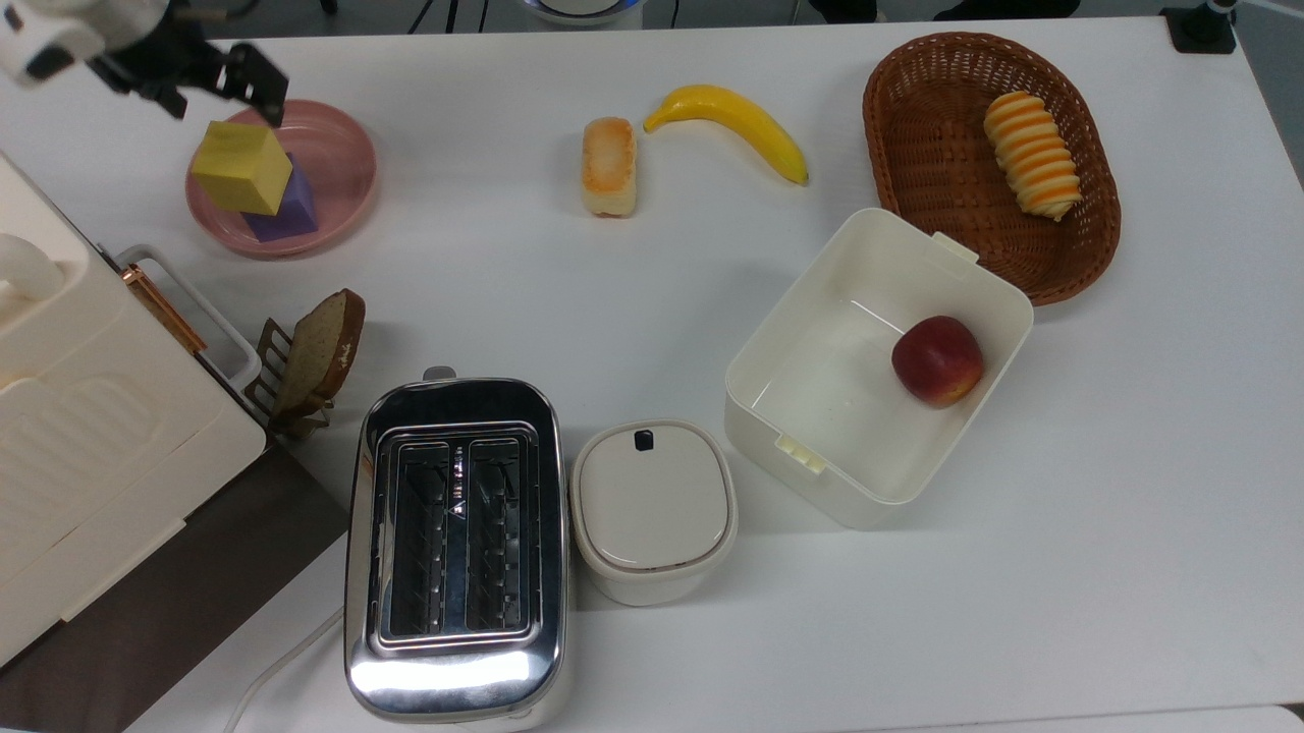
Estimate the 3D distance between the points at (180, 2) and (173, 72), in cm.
5.1
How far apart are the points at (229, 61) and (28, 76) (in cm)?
13.7
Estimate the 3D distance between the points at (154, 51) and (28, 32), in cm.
7.8
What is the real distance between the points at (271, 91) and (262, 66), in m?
0.021
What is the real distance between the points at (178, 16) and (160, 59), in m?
0.034
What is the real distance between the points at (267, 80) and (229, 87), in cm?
3.5
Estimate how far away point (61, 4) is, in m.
0.587
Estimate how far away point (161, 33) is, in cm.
65.7
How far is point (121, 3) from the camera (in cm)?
60.9
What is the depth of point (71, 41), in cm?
61.5
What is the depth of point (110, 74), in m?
0.742
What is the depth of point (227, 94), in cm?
74.1
